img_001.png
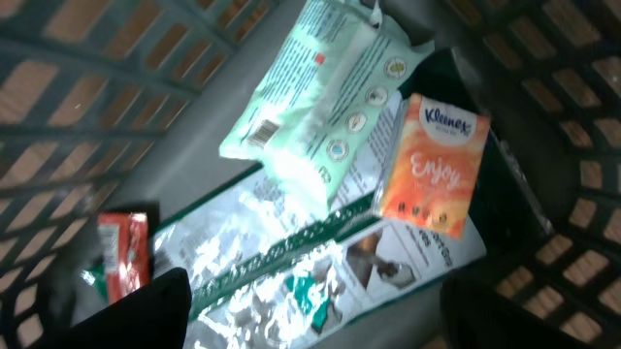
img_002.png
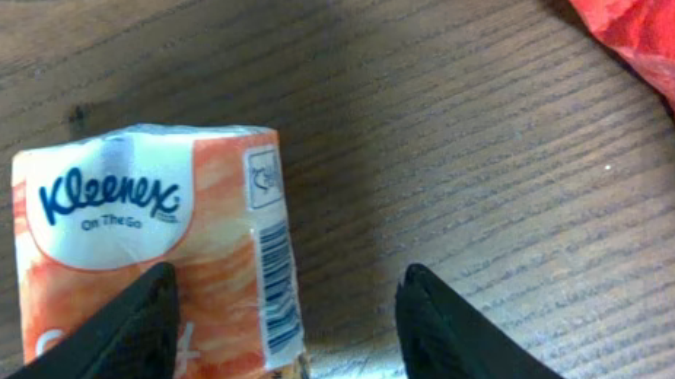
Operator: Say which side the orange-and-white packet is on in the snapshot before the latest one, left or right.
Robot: right
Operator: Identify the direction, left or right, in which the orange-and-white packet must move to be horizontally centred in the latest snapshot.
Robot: right
